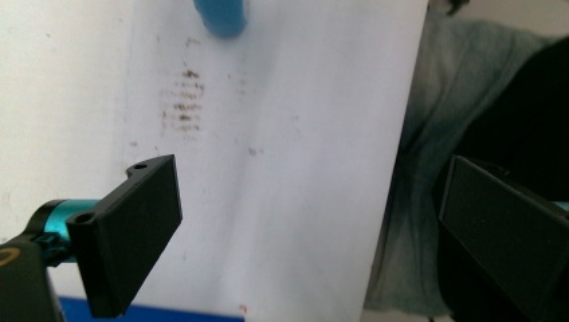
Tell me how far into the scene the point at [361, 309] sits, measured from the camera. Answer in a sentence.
The point at [361, 309] lies at roughly 36.0 centimeters from the camera.
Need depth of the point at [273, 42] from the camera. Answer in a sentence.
The distance between the lens and the point at [273, 42] is 30.7 centimeters.
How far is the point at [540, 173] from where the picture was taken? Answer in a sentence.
The estimated depth of the point at [540, 173] from the camera is 31.8 centimeters.
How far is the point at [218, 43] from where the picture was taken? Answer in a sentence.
The distance between the lens and the point at [218, 43] is 30.2 centimeters.
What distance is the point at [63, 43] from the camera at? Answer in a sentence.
The point at [63, 43] has a depth from the camera of 28.9 centimeters.
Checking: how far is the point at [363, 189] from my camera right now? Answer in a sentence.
The photo places the point at [363, 189] at a depth of 34.0 centimeters.
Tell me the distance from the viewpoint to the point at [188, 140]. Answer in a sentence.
In camera coordinates, the point at [188, 140] has a depth of 31.4 centimeters.
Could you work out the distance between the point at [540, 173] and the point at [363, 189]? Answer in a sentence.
The 3D distance between the point at [540, 173] and the point at [363, 189] comes to 19.2 centimeters.
